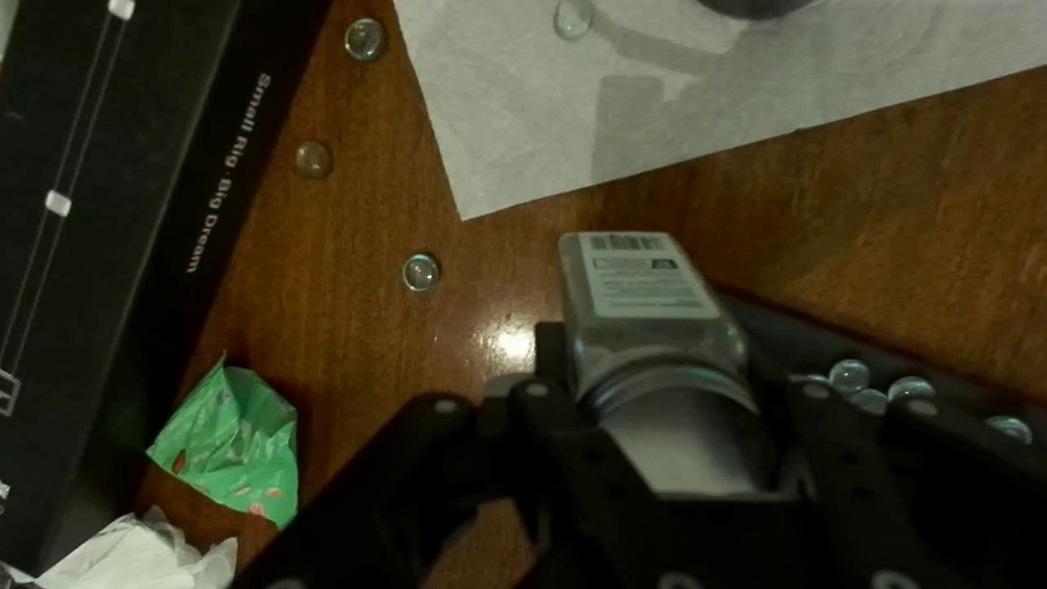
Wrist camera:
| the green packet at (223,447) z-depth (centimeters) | 31 |
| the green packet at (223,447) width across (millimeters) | 74 |
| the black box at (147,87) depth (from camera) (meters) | 0.24 |
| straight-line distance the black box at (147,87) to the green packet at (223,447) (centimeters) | 18 |
